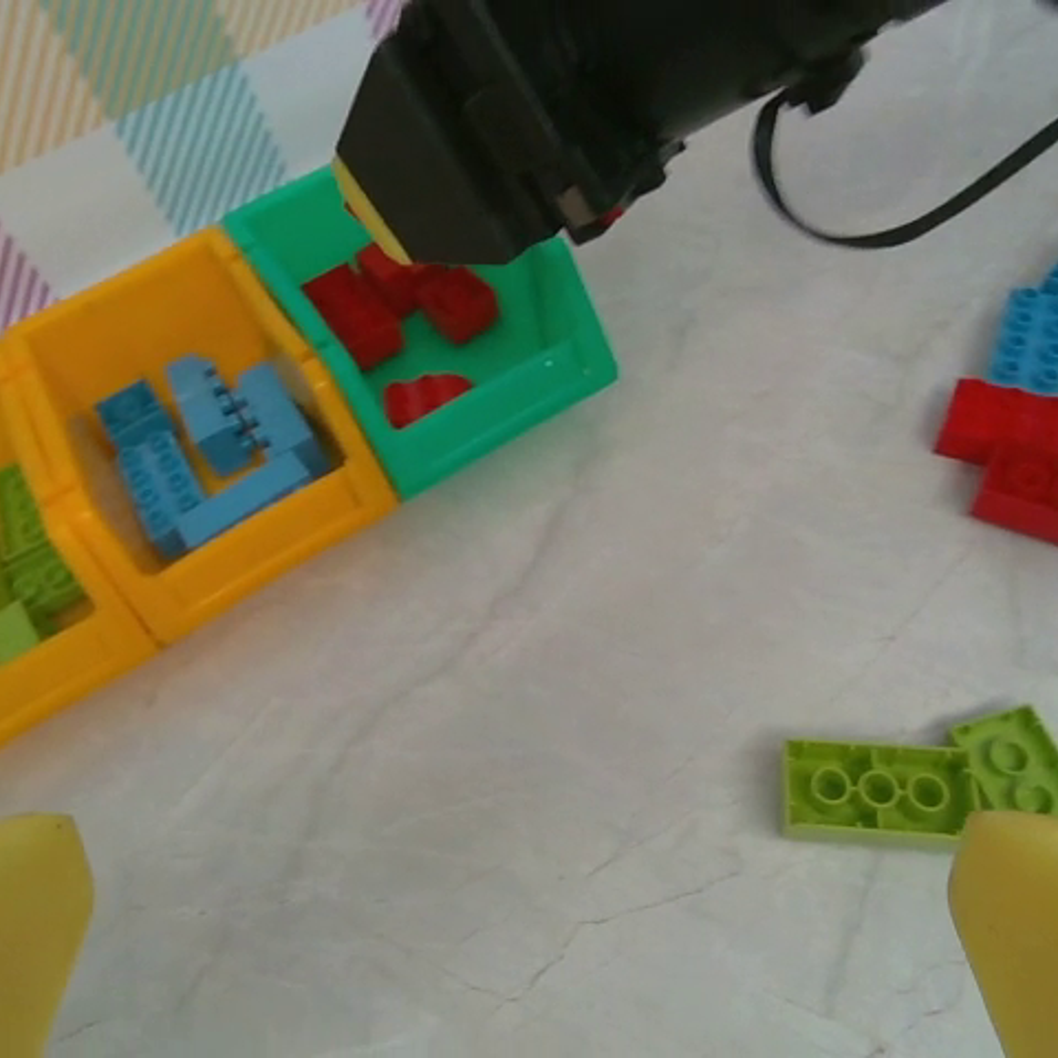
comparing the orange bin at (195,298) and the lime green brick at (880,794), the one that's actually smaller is the lime green brick.
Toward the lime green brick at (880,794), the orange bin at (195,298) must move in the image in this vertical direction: down.
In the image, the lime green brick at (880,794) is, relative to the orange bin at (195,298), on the right.
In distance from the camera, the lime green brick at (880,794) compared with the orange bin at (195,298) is closer.
